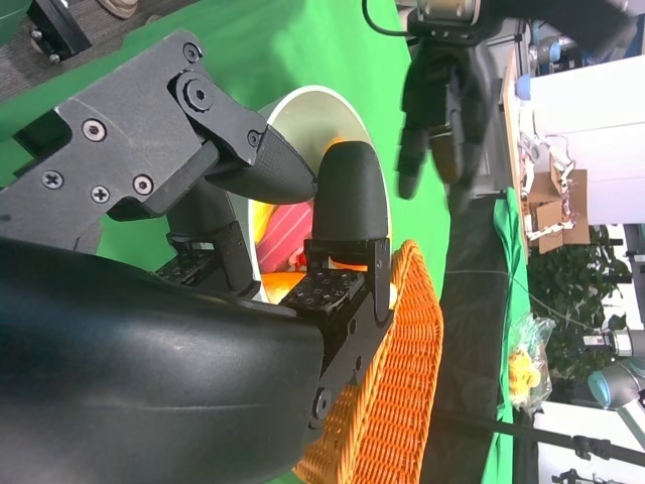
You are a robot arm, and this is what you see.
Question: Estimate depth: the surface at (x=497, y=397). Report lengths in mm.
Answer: The depth is 915 millimetres.

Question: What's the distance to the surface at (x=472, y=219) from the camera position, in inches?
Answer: The surface at (x=472, y=219) sits about 51.4 inches away.

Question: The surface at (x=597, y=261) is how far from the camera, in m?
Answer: Roughly 4.060 metres.

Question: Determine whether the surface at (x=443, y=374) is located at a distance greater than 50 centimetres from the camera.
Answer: yes

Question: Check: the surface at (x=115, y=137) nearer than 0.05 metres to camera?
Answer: no

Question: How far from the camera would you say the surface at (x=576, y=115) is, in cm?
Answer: Roughly 217.6 centimetres from the viewpoint.

